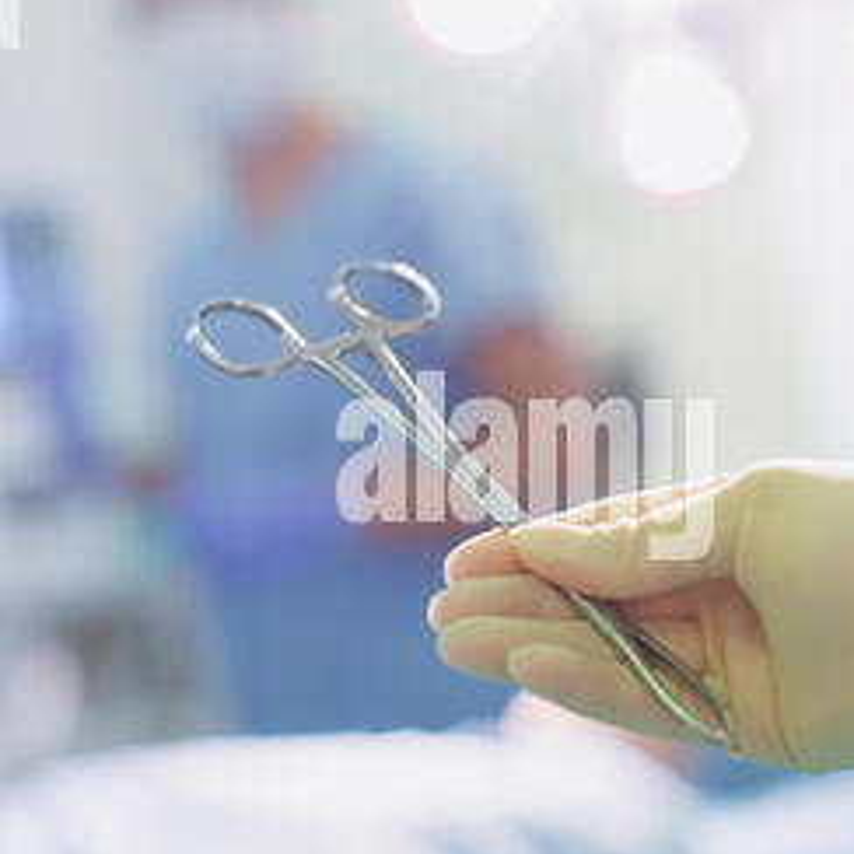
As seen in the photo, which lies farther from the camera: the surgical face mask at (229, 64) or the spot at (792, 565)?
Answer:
The surgical face mask at (229, 64) lies farther out.
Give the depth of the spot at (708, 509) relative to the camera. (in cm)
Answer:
90.2cm from the camera.
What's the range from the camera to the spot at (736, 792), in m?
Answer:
Somewhere near 1.781m.
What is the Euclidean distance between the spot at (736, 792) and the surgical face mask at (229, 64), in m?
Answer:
Straight line: 1.037m.
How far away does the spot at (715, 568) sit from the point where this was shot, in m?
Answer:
The depth is 0.905m.
